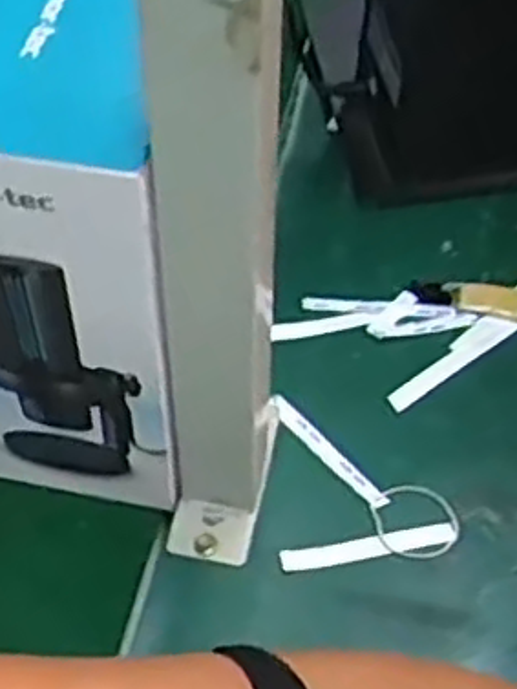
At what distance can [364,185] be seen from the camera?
720mm

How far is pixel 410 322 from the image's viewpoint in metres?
0.646

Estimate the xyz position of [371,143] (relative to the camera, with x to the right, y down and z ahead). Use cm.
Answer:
(7.1, -12.6, 71.4)

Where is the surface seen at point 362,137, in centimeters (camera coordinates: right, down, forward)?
(6.5, -13.0, 71.7)

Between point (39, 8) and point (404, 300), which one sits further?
point (404, 300)

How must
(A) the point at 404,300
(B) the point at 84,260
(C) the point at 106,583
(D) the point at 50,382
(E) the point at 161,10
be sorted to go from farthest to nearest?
(A) the point at 404,300, (C) the point at 106,583, (D) the point at 50,382, (B) the point at 84,260, (E) the point at 161,10

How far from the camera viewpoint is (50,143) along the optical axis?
421 millimetres

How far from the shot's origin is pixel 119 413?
0.508 m

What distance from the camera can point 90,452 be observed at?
538 millimetres

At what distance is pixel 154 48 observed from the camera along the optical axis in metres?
0.348

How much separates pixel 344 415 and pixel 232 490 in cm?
8.7

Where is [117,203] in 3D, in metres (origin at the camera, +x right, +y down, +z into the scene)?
(-0.051, -0.051, 0.401)

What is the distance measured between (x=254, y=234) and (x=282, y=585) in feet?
0.660

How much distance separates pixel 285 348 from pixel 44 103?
24.7 centimetres

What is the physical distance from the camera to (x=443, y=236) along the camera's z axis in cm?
69.6

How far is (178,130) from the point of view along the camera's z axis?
1.207 feet

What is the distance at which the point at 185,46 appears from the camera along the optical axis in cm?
34.5

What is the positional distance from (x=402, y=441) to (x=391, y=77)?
237 millimetres

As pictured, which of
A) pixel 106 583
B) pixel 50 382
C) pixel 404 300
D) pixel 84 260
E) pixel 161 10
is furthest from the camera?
pixel 404 300

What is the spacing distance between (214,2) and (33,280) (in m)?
0.155

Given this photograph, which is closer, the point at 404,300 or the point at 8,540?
the point at 8,540

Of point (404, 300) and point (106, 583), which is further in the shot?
point (404, 300)

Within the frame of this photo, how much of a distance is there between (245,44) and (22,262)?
14.5 centimetres
